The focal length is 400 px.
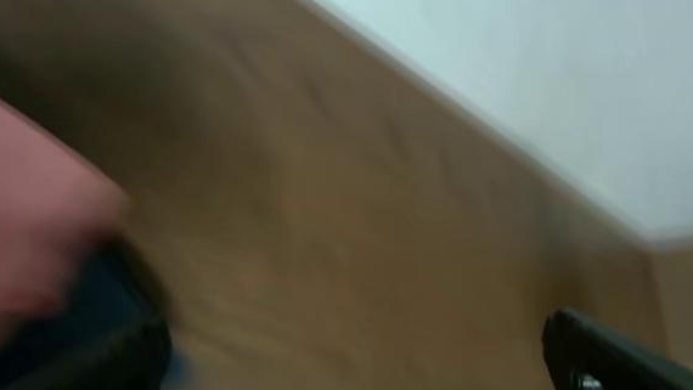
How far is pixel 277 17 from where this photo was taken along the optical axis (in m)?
0.384

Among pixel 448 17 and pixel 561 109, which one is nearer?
pixel 448 17

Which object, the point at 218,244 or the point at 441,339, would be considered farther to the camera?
the point at 441,339

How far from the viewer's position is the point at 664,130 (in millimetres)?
531

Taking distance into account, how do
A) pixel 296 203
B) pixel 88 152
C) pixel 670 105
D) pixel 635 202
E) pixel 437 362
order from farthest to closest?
pixel 635 202 → pixel 670 105 → pixel 437 362 → pixel 296 203 → pixel 88 152

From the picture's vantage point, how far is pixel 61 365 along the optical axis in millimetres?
67

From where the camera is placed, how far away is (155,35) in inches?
11.82

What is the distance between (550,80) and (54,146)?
499 millimetres

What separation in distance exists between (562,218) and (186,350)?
2.167 feet

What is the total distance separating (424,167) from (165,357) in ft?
1.343

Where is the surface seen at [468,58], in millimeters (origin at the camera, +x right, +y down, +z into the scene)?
(144, -160, 458)

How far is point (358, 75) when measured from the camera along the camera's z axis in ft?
1.441

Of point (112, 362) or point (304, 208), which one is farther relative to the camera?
point (304, 208)

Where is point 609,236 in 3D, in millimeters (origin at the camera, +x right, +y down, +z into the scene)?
(571, 90, 835)

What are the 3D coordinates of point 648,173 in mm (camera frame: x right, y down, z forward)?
(496, -36, 628)

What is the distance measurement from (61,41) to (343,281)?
0.272m

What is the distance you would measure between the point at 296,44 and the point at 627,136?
1.598ft

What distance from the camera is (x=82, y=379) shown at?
67 millimetres

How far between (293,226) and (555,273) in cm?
48.6

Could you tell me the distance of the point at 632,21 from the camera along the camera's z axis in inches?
15.26

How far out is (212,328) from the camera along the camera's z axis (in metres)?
0.274

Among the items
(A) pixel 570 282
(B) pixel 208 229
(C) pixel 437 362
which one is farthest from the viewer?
(A) pixel 570 282

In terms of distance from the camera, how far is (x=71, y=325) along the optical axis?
0.603 feet
